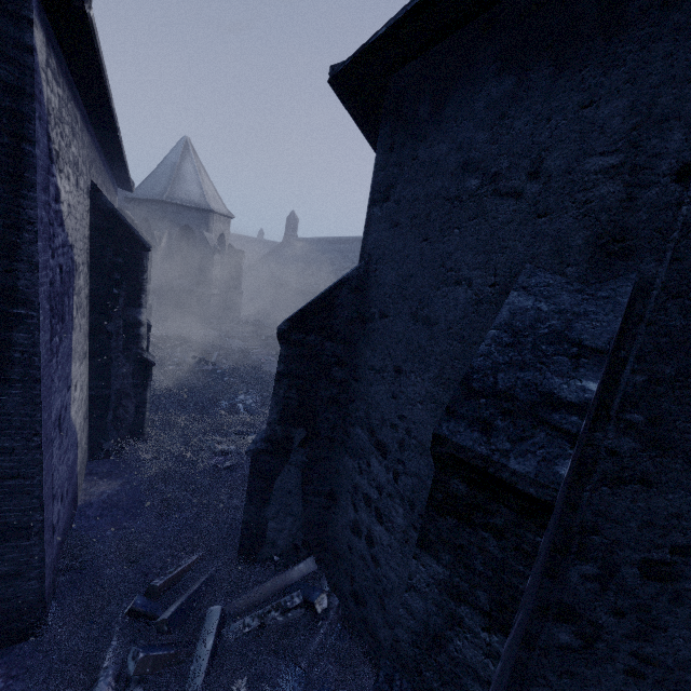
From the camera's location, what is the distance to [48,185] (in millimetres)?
3633

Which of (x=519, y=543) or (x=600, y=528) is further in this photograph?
(x=600, y=528)

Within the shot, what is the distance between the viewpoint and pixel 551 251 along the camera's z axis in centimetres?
253

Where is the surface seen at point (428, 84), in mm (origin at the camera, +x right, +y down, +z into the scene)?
(886, -2798, 3707)

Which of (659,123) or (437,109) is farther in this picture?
(437,109)

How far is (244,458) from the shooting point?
27.7ft

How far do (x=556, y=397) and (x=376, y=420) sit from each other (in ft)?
8.56

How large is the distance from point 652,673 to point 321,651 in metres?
3.33

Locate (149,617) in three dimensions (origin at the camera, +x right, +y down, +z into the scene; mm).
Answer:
(-2419, 3353, 4266)

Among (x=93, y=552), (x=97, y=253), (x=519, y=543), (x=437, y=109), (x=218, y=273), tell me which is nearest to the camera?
(x=519, y=543)

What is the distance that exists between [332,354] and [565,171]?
3192mm

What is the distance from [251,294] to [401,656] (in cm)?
4933

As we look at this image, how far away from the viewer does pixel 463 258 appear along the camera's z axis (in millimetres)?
3221

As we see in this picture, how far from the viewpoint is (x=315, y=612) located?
4.67 m

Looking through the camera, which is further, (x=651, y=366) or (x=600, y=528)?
(x=600, y=528)

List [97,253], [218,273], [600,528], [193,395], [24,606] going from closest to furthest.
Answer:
[600,528], [24,606], [97,253], [193,395], [218,273]

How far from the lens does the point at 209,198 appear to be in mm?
23281

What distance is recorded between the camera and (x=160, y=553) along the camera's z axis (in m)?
5.08

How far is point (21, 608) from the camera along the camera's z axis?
408cm

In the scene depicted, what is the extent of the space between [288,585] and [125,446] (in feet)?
17.5

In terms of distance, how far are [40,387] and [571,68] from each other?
18.1 feet

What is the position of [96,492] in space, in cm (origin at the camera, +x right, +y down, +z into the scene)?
(-489, 290, 679)

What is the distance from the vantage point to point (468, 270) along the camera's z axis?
125 inches
